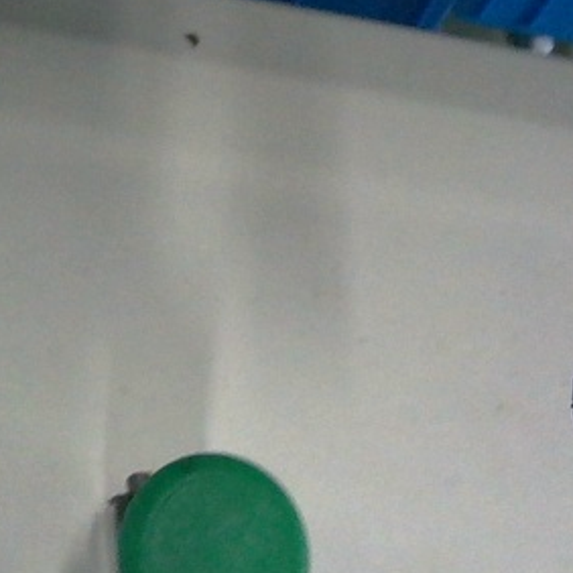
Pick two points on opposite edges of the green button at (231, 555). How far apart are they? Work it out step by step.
Actual size ~ 3.8 cm
Edge pixels: (114, 555), (309, 555)
Size in pixels = 309 - 114 = 195 px
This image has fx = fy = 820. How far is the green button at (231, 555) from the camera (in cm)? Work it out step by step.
Distance from the camera = focal length * actual size / size in pixels = 820 * 3.8 / 195 = 16.0 cm
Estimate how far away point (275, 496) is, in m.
0.161
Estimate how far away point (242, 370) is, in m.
0.251
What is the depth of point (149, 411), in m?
0.240
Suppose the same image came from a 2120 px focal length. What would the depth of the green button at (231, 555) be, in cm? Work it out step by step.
Distance from the camera = focal length * actual size / size in pixels = 2120 * 3.8 / 195 = 41.3 cm
